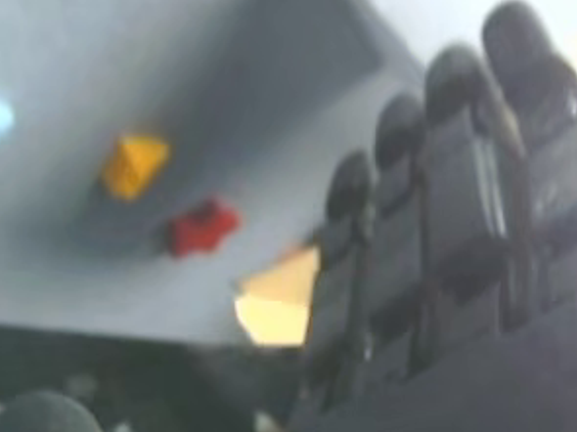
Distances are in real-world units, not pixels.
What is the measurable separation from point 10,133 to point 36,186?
5.0 cm

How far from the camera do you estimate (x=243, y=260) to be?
2.108ft

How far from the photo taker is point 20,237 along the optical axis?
0.443m

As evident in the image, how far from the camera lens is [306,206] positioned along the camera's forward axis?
616 mm

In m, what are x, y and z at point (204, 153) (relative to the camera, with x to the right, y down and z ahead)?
(-0.058, -0.043, 0.467)

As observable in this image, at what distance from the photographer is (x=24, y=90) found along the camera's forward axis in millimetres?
347

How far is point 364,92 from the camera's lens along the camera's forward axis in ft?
1.662

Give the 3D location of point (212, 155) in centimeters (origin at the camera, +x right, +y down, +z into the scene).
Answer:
(-5.4, -4.3, 47.3)

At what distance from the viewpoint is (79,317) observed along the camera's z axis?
57.1cm

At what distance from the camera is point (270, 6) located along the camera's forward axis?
1.261 feet

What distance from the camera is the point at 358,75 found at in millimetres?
483

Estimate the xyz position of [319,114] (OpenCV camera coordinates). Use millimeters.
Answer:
(24, -77, 496)

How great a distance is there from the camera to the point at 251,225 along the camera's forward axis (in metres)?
0.593
